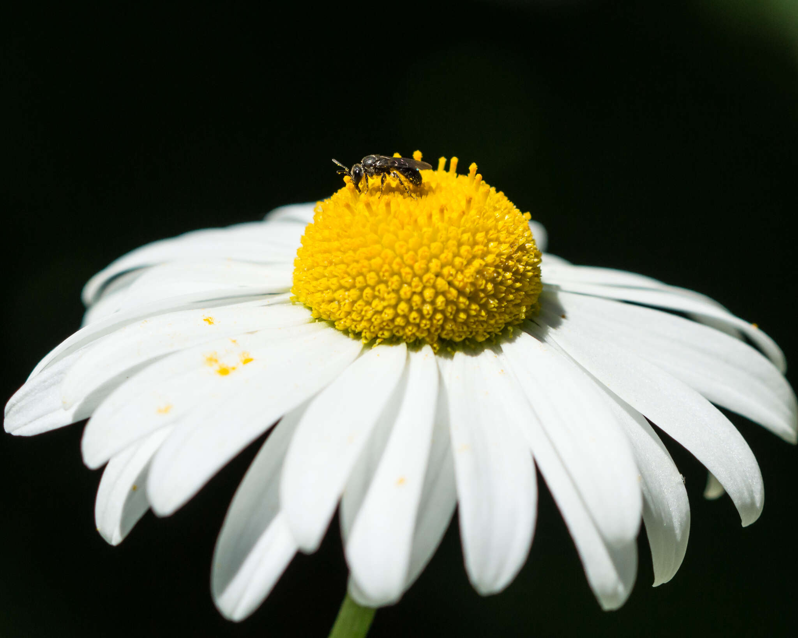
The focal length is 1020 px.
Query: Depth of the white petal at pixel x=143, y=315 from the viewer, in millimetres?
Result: 64 millimetres.
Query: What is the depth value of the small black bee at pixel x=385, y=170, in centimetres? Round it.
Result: 7 centimetres.
